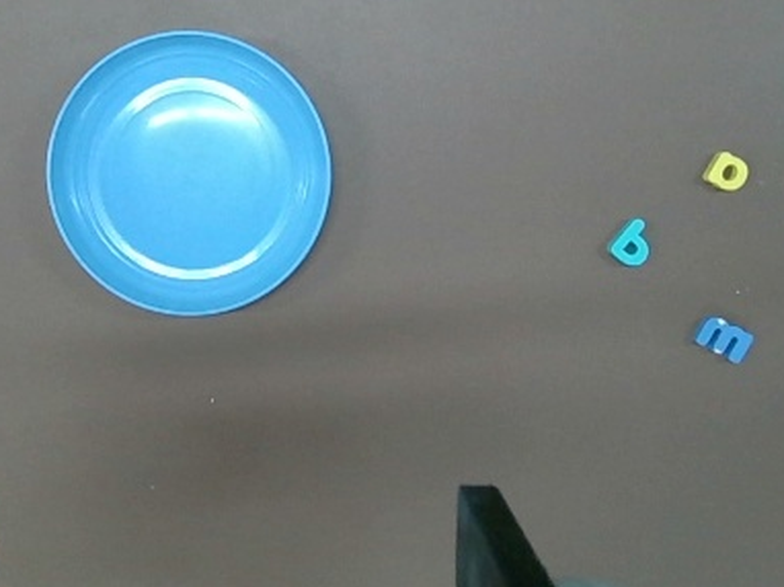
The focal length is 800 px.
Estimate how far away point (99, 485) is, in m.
0.595
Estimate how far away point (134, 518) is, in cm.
59.6
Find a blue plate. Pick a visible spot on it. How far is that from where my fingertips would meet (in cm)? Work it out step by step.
Where the fingertips would meet: at (225, 504), depth ≈ 16.4 cm
Blue plate: at (189, 169), depth ≈ 56.8 cm
Forward = object depth - fingertip depth = 56.8 - 16.4 = 40.4 cm
Right of the fingertips ≈ -5.1 cm
Down from the fingertips ≈ -8.7 cm
Straight-line distance = √(forward² + right² + down²) = √(40.4² + (-5.1)² + (-8.7)²) = 41.6 cm
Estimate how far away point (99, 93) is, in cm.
55.9
